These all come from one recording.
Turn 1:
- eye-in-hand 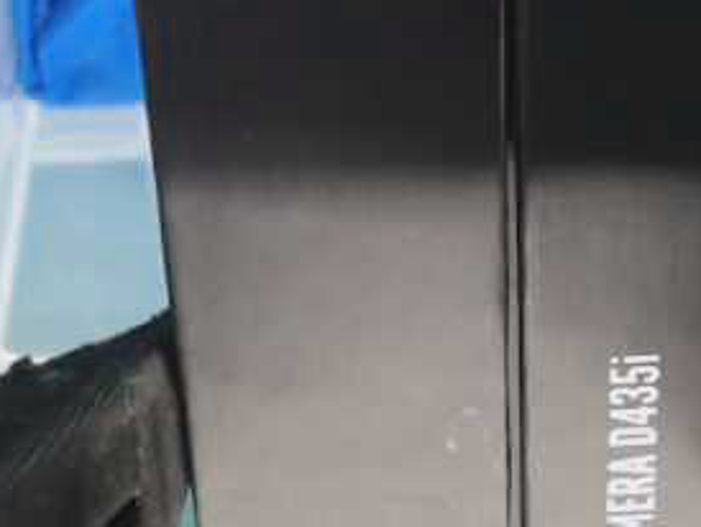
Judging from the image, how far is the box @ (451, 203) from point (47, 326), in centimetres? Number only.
18.0

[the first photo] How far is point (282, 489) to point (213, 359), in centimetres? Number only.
1.5

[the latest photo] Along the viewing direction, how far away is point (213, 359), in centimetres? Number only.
15.4

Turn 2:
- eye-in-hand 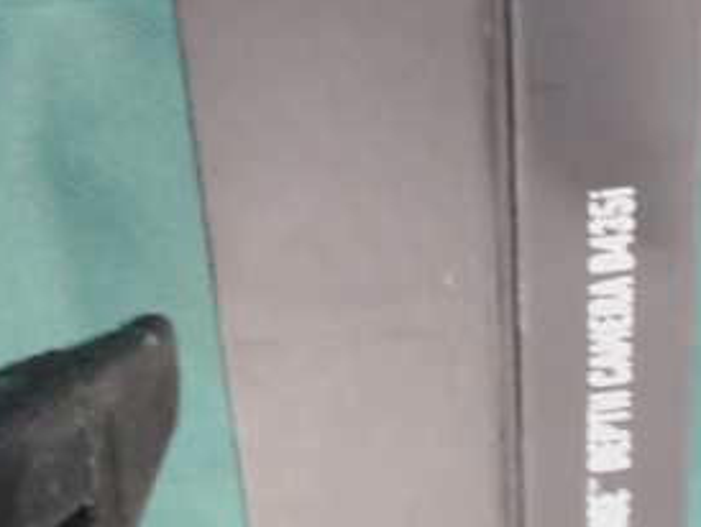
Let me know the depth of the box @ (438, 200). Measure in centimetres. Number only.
16.7

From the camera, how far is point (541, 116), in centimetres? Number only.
16.3

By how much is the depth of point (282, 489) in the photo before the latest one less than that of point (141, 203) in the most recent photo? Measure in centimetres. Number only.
10.1

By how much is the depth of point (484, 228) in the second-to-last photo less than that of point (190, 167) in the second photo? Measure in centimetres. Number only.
10.9

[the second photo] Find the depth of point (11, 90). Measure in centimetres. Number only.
24.7

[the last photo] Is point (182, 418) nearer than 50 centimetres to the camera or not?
yes

